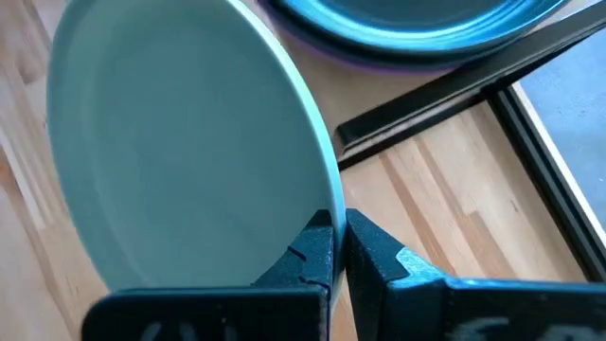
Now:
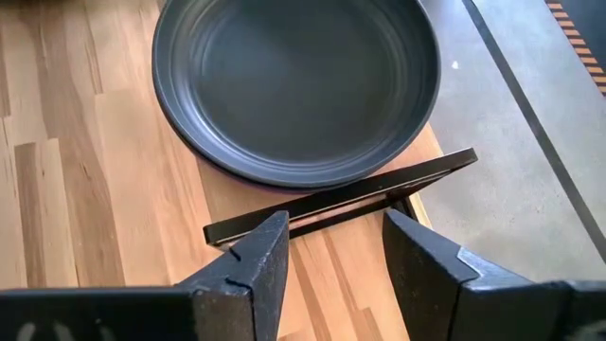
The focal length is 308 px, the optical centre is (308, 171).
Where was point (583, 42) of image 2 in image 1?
out of view
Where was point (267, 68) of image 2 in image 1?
out of view
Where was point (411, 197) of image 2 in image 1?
[514, 85]
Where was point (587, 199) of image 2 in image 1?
out of view
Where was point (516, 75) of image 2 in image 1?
out of view
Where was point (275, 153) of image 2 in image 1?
[407, 21]
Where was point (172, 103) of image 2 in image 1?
out of view
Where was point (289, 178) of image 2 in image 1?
[438, 45]
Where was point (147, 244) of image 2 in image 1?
hidden
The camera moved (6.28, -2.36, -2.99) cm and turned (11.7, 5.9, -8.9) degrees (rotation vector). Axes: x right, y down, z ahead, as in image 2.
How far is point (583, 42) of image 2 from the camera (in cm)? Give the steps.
Same point in image 1: out of view, so can't triangulate
Depth by eye ≈ 177.6 cm
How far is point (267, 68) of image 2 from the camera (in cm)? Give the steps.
Same point in image 1: out of view, so can't triangulate
Depth by eye ≈ 22.6 cm
